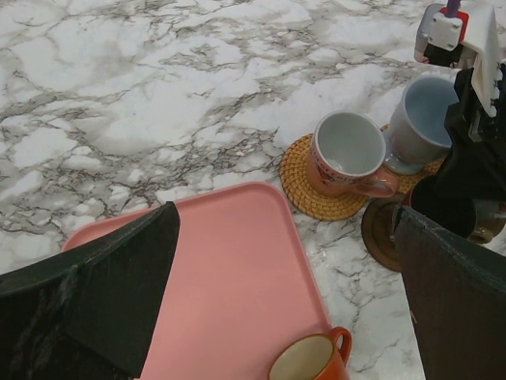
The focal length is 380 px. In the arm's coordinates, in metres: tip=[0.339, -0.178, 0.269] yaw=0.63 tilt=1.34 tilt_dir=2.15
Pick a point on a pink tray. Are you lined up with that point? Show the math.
Pink tray: pixel (241, 298)
Spot straight below the gripper: (243, 297)
Gap right in the picture: about -0.002 m
Gap up in the picture: about -0.001 m
Picture right, in the arm's axes = (cos(yaw), sin(yaw)) = (cos(0.63), sin(0.63)) = (0.808, 0.589)
Picture up, in the arm's axes = (-sin(yaw), cos(yaw)) = (-0.589, 0.808)
Move = gap right * picture right + gap up * picture up = -0.002 * (0.808, 0.589) + (-0.001) * (-0.589, 0.808) = (-0.001, -0.002) m
New position = tip + move = (0.339, -0.178) + (-0.001, -0.002) = (0.338, -0.180) m
Distance to move = sqrt((-0.001)^2 + (-0.002)^2) = 0.002 m
Lined up (within 0.02 m)? 0.002 < 0.02, so yes
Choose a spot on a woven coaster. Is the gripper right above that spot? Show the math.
Woven coaster: pixel (340, 207)
Spot straight below the gripper: (243, 297)
Gap right in the picture: about 0.099 m
Gap up in the picture: about 0.097 m
Picture right, in the arm's axes = (cos(yaw), sin(yaw)) = (cos(0.63), sin(0.63)) = (0.808, 0.589)
Picture up, in the arm's axes = (-sin(yaw), cos(yaw)) = (-0.589, 0.808)
Move = gap right * picture right + gap up * picture up = 0.099 * (0.808, 0.589) + 0.097 * (-0.589, 0.808) = (0.023, 0.137) m
New position = tip + move = (0.339, -0.178) + (0.023, 0.137) = (0.362, -0.041) m
Distance to move = sqrt(0.023^2 + 0.137^2) = 0.139 m
Lined up (within 0.02 m)? 0.139 >= 0.02, so no
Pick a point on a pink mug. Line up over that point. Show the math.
Pink mug: pixel (349, 144)
Spot straight below the gripper: (243, 297)
Gap right in the picture: about 0.091 m
Gap up in the picture: about 0.140 m
Picture right, in the arm's axes = (cos(yaw), sin(yaw)) = (cos(0.63), sin(0.63)) = (0.808, 0.589)
Picture up, in the arm's axes = (-sin(yaw), cos(yaw)) = (-0.589, 0.808)
Move = gap right * picture right + gap up * picture up = 0.091 * (0.808, 0.589) + 0.140 * (-0.589, 0.808) = (-0.009, 0.167) m
New position = tip + move = (0.339, -0.178) + (-0.009, 0.167) = (0.330, -0.011) m
Distance to move = sqrt((-0.009)^2 + 0.167^2) = 0.167 m
Lined up to begin with (within 0.02 m)? 0.167 >= 0.02, so no
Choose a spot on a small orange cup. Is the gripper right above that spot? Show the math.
Small orange cup: pixel (310, 366)
Spot straight below the gripper: (243, 297)
Gap right in the picture: about 0.057 m
Gap up in the picture: about -0.060 m
Picture right, in the arm's axes = (cos(yaw), sin(yaw)) = (cos(0.63), sin(0.63)) = (0.808, 0.589)
Picture up, in the arm's axes = (-sin(yaw), cos(yaw)) = (-0.589, 0.808)
Move = gap right * picture right + gap up * picture up = 0.057 * (0.808, 0.589) + (-0.060) * (-0.589, 0.808) = (0.081, -0.015) m
New position = tip + move = (0.339, -0.178) + (0.081, -0.015) = (0.420, -0.193) m
Distance to move = sqrt(0.081^2 + (-0.015)^2) = 0.082 m
Lined up (within 0.02 m)? 0.082 >= 0.02, so no
